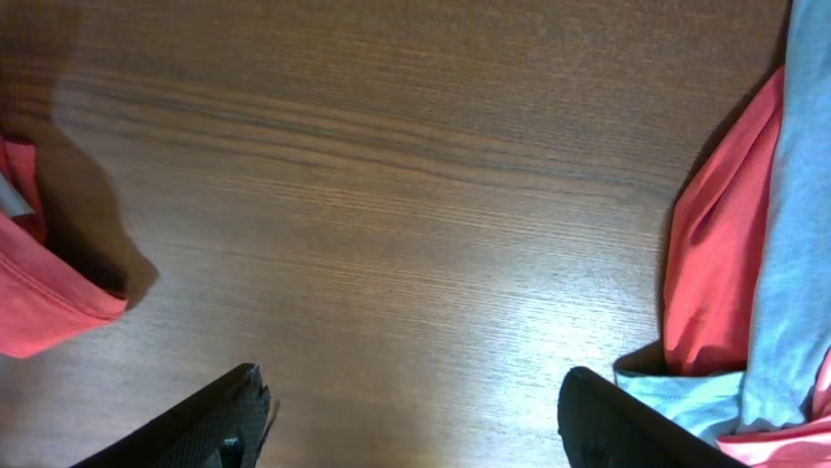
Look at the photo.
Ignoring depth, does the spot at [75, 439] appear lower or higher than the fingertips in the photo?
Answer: Lower.
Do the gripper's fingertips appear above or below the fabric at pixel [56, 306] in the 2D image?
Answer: Below.
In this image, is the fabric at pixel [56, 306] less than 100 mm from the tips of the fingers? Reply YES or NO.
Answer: NO.
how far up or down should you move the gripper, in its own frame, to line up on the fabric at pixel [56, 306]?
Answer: Down by 83 mm.
